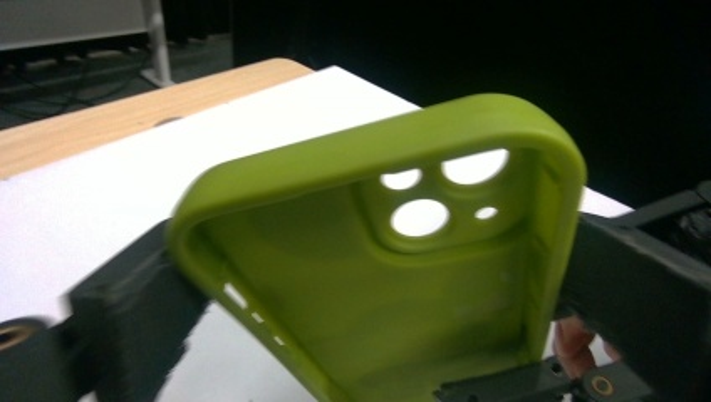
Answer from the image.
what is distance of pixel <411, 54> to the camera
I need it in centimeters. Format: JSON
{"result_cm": 107.7}
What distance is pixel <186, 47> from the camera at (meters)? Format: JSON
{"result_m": 2.006}
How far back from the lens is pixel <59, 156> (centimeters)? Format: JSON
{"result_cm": 31.6}
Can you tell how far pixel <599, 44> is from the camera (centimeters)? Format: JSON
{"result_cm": 69.9}
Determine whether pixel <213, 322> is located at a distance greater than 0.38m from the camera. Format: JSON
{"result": false}
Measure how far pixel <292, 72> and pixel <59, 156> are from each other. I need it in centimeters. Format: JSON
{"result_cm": 30.2}
